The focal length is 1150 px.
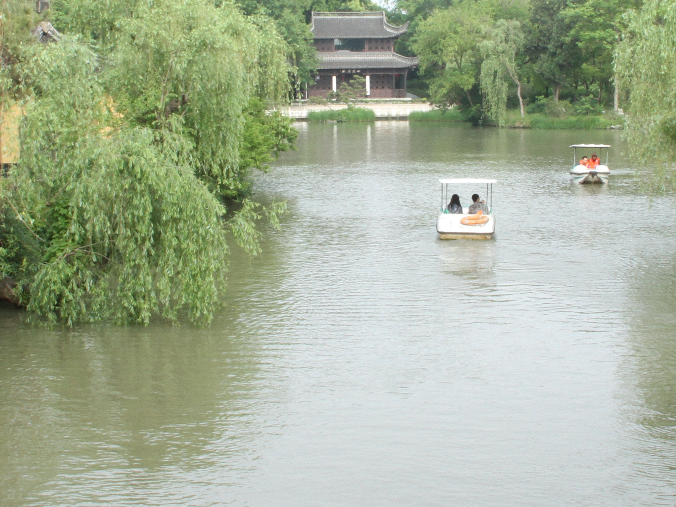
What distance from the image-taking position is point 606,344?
1547 centimetres

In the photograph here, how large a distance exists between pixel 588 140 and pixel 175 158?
3819 centimetres

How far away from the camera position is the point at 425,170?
39130 millimetres

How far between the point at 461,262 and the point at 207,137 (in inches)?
208

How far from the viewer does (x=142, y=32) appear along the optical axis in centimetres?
2054

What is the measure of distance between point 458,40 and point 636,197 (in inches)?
1350

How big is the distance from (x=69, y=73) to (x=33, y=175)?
1.69 metres

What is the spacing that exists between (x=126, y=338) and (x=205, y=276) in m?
1.35

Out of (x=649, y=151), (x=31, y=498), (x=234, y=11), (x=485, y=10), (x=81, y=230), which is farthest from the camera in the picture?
(x=485, y=10)

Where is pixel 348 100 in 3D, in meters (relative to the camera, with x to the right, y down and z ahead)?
(0.68, -9.21, 68.69)

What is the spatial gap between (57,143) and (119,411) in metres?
4.95

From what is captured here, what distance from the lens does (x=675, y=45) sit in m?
19.8

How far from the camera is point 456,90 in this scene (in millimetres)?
64304

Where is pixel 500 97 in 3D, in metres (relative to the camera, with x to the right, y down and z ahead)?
(8.47, -8.12, 59.19)

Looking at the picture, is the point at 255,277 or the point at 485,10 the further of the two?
the point at 485,10

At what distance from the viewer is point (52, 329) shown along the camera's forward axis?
16664 mm

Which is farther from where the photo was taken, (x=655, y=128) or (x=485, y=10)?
(x=485, y=10)

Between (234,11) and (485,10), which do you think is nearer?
(234,11)

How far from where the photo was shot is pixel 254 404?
13.2 metres

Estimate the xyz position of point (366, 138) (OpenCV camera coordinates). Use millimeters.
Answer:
(1412, -5535, 55044)

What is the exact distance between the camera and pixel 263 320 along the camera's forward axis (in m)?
17.4

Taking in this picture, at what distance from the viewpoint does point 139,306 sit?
16306mm

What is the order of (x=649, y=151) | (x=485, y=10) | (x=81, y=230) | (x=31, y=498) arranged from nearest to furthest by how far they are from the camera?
(x=31, y=498) < (x=81, y=230) < (x=649, y=151) < (x=485, y=10)
